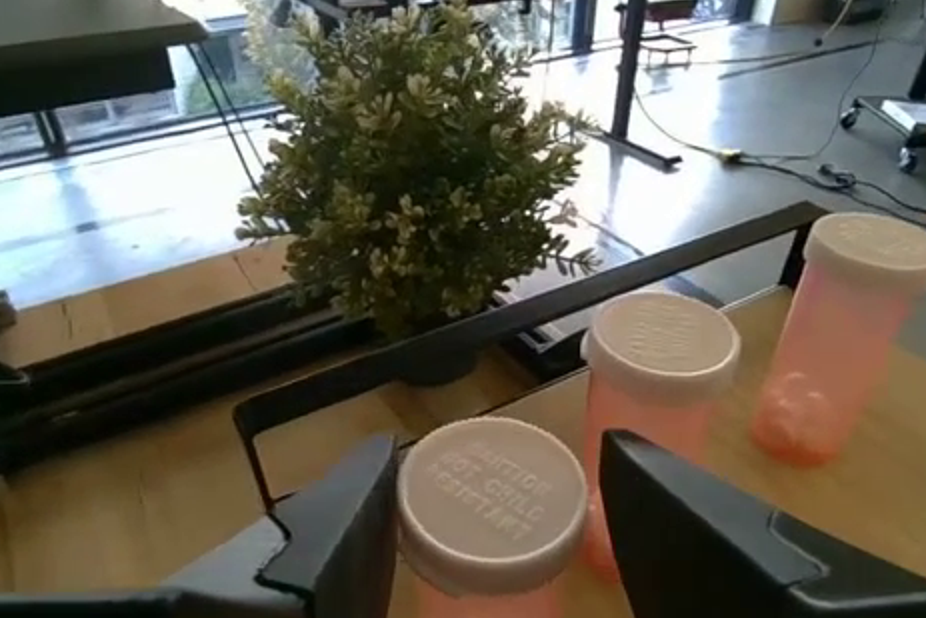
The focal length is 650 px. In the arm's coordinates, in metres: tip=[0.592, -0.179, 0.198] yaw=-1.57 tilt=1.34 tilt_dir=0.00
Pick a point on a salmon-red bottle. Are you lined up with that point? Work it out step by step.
Salmon-red bottle: pixel (485, 555)
Where the gripper would land if lowered vertically: (512, 453)
Error right in the image ≈ -0.006 m
Error up in the image ≈ -0.025 m
Image right, in the arm's axes = (cos(yaw), sin(yaw)) = (cos(-1.57), sin(-1.57)) = (0.001, -1.000)
Image up, in the arm's axes = (-sin(yaw), cos(yaw)) = (1.000, 0.001)
Move = error right × image right + error up × image up = -0.006 × (0.001, -1.000) + (-0.025) × (1.000, 0.001) = (-0.025, 0.006) m
Goal = tip + move = (0.592, -0.179) + (-0.025, 0.006) = (0.567, -0.173) m
Length of the move = √((-0.025)² + 0.006²) = 0.026 m
Lined up (within 0.02 m)? 0.026 ≥ 0.02, so no
